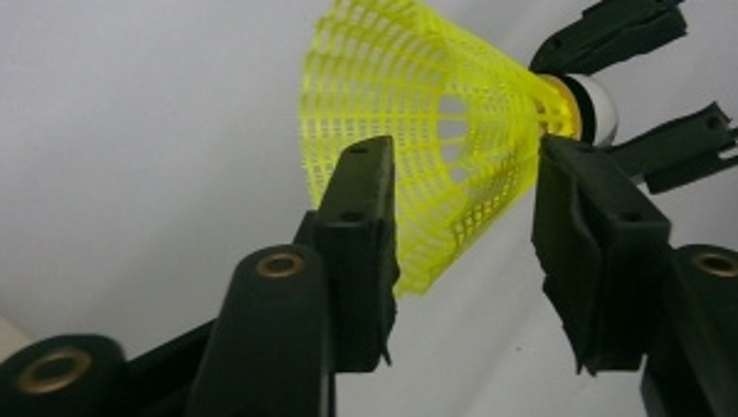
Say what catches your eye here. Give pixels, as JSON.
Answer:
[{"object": "mesh skirt", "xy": [425, 129]}]

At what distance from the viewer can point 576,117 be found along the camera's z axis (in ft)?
0.428

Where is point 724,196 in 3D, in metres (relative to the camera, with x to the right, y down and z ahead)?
(0.175, -0.006, 0.245)

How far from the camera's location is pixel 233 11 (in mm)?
241

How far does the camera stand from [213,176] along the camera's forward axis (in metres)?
0.227

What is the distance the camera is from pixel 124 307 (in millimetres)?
216

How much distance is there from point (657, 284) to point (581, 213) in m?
0.016

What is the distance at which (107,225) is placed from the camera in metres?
0.221

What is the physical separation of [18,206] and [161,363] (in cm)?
18.5

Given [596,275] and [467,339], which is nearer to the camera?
[596,275]

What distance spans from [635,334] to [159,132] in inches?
8.02

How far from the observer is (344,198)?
8.4 centimetres

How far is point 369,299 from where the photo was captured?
78mm

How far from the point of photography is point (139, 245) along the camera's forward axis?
0.722 ft

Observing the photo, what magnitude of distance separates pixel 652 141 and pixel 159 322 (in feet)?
0.607

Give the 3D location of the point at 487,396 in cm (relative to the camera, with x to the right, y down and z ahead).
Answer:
(5.0, 7.8, 22.0)

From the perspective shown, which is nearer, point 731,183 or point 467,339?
point 467,339
